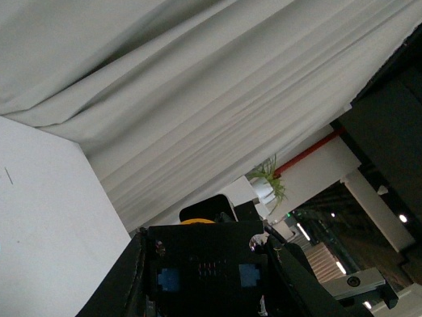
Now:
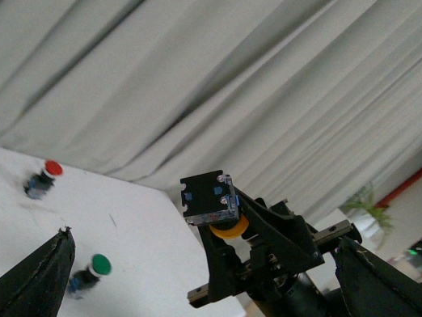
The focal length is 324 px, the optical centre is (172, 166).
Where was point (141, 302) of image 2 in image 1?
[38, 280]
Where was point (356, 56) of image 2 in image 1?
[302, 28]
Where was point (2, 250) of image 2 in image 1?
out of view
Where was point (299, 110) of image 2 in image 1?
[236, 75]
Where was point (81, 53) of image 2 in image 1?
out of view
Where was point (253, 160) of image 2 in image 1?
[180, 121]
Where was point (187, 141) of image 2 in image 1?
[112, 89]
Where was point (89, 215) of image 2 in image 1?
out of view
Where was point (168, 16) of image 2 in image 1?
out of view
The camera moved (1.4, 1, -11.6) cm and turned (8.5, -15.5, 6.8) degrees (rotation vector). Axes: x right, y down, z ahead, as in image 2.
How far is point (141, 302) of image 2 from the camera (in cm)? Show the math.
In image 1: (38, 280)
Lens distortion: small
With the camera's turn undone = (38, 280) rotated by (-8.5, 15.5, -6.8) degrees = (144, 338)
Shift in y = 338 - 302 = 36 px
Pixels from centre = 338 - 166 = 172 px
Depth = (focal length * move down - pixels from centre * move ahead) / shift = (324 * 1 - 172 * (-11.6)) / 36 = (324 - (-1995.2)) / 36 = 2319.2 / 36 = 64.4 cm
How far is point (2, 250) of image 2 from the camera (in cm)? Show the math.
In image 1: out of view, so can't triangulate
Estimated depth ~ 48.1 cm
